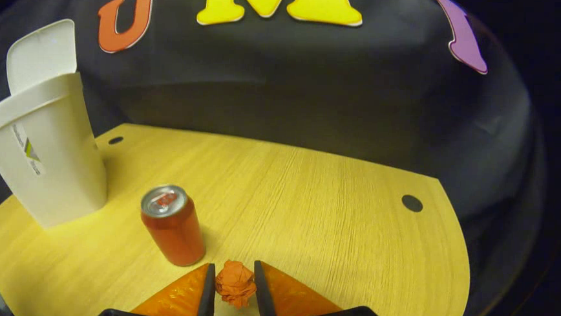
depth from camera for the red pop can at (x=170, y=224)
Approximately 16.8 cm
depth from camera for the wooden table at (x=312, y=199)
Approximately 35.7 cm
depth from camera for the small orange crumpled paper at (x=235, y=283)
Approximately 11.0 cm
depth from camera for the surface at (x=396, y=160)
Approximately 47.2 cm
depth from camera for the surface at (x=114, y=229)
Approximately 22.9 cm
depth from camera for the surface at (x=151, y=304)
Approximately 6.1 cm
